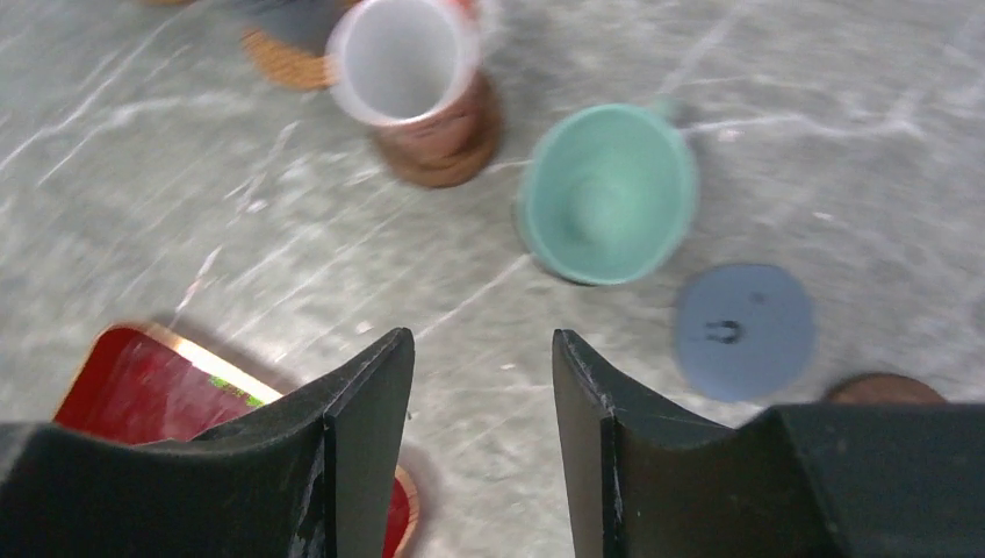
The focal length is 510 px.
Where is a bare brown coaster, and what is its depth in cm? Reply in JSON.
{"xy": [874, 388], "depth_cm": 29.8}
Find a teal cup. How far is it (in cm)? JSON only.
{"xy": [606, 200], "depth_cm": 31.5}
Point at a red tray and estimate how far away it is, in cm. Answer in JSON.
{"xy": [155, 390], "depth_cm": 33.7}
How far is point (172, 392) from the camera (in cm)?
33.6
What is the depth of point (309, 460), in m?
0.071
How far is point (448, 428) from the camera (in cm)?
32.3
